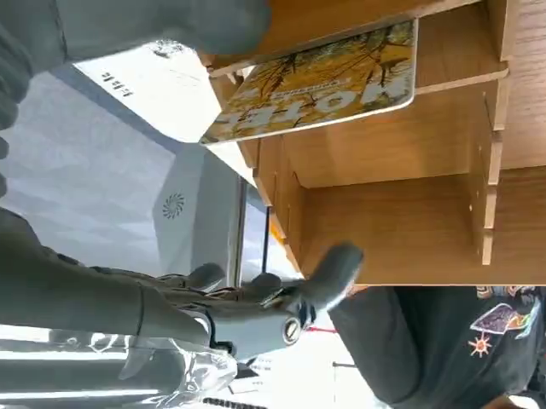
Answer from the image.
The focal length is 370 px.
Input: What's the 3D distance the spot at (379, 239) to the spot at (357, 238) in cm?
Output: 1.2
Input: whether the spot at (295, 232) is farther from the viewer than the spot at (490, 179)
Output: yes
Input: I need to know if the spot at (357, 238) is closer than 50 cm to the camera.
Output: yes
Input: What's the range from the camera to the spot at (305, 153) in cm?
Output: 21.8
Input: does the camera sit more than 10 cm from the spot at (342, 228)
Output: yes
Input: Compute the norm of the vector from the spot at (295, 232) to the spot at (305, 153). Report lengths in cm.
Output: 4.6
Input: Give the depth of the spot at (379, 239) relative to the camera. Report lengths in cm.
Output: 21.3
